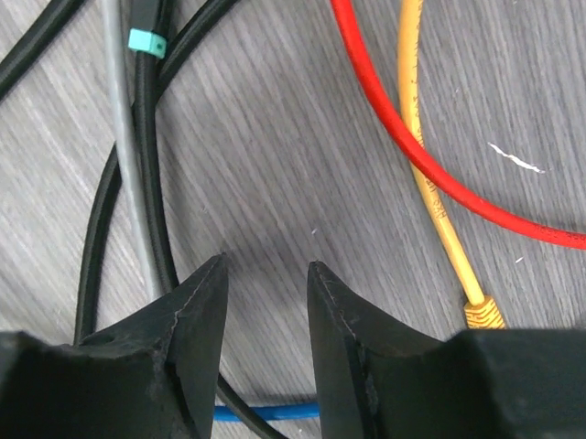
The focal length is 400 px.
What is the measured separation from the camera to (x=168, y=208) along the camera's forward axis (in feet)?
0.474

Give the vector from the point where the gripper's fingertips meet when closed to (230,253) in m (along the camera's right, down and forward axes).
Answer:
(-0.013, -0.004, 0.003)

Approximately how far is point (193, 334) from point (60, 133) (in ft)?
0.305

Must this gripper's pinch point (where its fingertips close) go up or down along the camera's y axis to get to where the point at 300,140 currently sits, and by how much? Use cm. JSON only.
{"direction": "up", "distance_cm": 4.6}

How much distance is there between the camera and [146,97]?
124mm

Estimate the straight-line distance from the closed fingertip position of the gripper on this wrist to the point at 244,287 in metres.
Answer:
0.015

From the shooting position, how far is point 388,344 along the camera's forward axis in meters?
0.071

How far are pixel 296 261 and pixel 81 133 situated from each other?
9.1 cm

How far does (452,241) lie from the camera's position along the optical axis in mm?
154

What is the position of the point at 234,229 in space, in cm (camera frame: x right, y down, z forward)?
(-2.2, 0.4, 14.9)

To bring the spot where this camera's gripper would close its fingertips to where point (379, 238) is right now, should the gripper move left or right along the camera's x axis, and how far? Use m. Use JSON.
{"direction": "right", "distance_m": 0.045}

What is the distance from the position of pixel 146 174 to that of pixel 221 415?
10.5 centimetres

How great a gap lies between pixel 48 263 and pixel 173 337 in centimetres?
10.1

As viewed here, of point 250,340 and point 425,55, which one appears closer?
point 425,55

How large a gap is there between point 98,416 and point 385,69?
13.1 centimetres

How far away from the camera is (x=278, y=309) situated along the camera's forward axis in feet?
0.531

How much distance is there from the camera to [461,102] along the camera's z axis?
144mm

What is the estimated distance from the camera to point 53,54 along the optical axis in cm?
12.5

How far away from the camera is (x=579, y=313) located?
6.97 inches

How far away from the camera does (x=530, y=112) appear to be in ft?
0.483

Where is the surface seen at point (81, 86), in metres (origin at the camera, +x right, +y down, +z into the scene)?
(-0.071, -0.045, 0.129)

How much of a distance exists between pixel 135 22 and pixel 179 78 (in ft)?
0.071

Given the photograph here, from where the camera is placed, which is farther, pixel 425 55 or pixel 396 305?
pixel 396 305

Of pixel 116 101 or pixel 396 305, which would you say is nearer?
pixel 116 101

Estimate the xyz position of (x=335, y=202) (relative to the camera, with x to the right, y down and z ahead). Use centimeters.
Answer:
(1.6, -0.6, 15.0)
